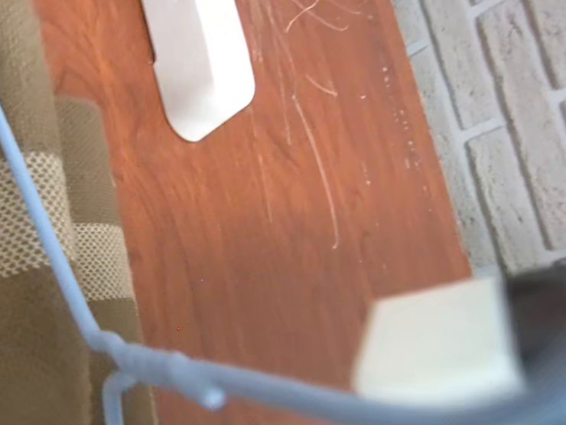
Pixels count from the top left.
1. Where along the depth axis is the spot at pixel column 188, row 278, counting from the camera, in centimeters? A rough figure will do.
27
2. At what distance from the camera does the spot at pixel column 298, row 331 appear, in centimeters? A rough figure will do.
34
3. Depth reading at the spot at pixel column 370, row 39, in centimeters? A rough figure will do.
56
